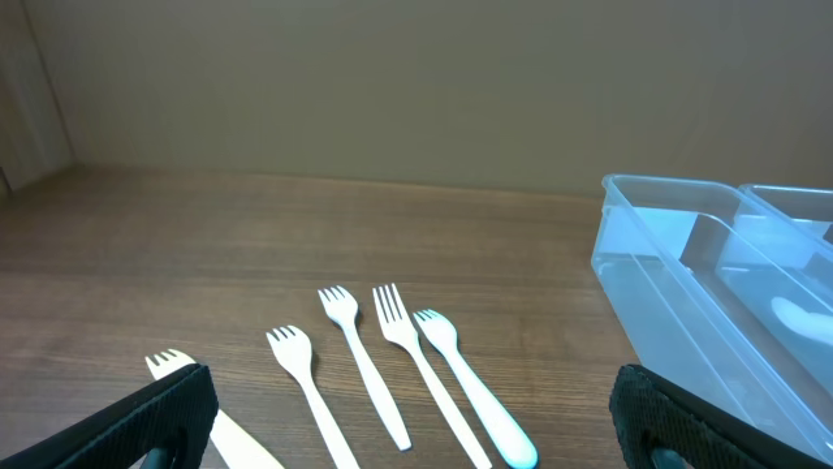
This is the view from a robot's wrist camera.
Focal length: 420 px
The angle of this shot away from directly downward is 60 degrees.
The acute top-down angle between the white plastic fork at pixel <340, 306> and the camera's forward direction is 30 degrees.
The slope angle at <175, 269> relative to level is 0 degrees.
